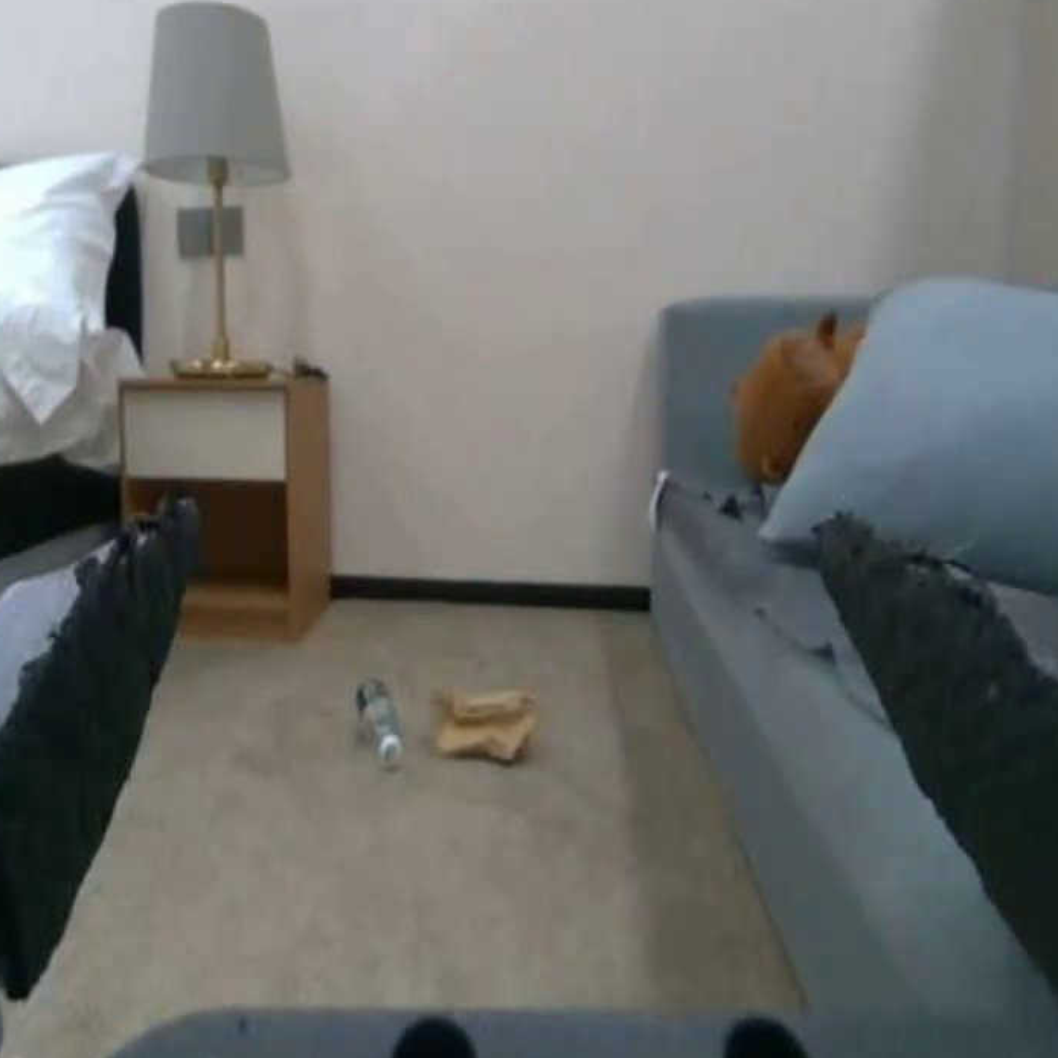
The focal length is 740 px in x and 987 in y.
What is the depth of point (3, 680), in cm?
7.0
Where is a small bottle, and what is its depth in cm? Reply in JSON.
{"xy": [375, 720], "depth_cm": 119.3}
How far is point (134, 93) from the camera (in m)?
1.879
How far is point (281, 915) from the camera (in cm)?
84.4
